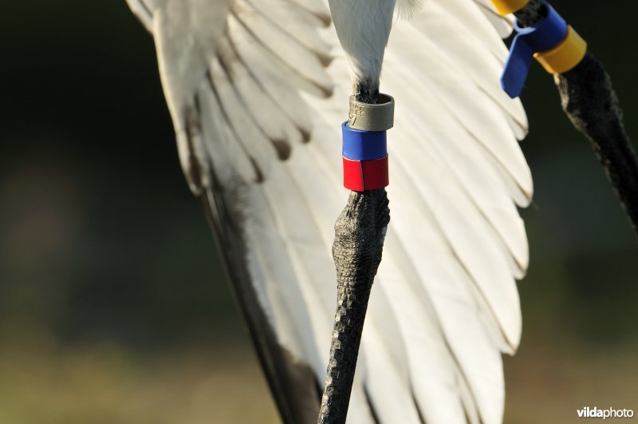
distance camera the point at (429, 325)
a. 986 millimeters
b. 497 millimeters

b

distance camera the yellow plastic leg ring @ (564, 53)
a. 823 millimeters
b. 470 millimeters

b

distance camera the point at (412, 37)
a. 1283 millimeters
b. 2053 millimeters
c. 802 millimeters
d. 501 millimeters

d

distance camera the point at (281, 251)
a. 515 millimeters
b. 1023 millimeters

a

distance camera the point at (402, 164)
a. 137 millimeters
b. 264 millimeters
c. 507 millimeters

c

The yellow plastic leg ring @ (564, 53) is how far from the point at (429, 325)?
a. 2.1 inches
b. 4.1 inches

b

